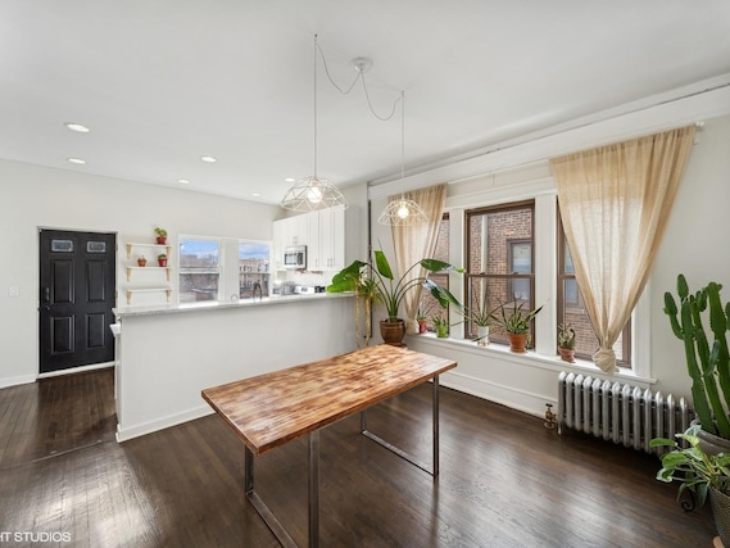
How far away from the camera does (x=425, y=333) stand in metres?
4.25

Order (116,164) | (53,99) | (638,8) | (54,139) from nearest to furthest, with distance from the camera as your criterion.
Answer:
(638,8) → (53,99) → (54,139) → (116,164)

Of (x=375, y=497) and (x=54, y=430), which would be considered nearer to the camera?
(x=375, y=497)

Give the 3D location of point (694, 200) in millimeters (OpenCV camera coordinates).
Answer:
(2525, -558, 2275)

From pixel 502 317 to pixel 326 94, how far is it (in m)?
2.94

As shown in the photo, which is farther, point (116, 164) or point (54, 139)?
point (116, 164)

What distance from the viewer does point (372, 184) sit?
15.8 feet

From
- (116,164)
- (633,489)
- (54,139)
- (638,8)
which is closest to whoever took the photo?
(638,8)

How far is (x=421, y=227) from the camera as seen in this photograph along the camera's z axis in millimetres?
4044

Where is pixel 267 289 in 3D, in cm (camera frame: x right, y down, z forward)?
(-197, 32, 644)

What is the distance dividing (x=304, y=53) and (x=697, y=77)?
2.78 metres

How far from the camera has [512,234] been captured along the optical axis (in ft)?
11.4

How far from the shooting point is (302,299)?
13.0 ft

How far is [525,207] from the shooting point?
331 centimetres

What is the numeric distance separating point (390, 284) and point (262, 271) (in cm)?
315

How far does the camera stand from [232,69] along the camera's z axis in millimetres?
2166

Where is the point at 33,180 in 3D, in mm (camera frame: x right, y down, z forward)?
(-4359, -1238, 4278)

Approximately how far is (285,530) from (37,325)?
4.76m

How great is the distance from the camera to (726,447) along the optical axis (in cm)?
180

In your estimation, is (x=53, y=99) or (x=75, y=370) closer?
(x=53, y=99)

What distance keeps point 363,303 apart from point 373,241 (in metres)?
0.96

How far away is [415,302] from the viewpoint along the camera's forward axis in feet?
13.6

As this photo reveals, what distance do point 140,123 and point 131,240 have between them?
2646 millimetres
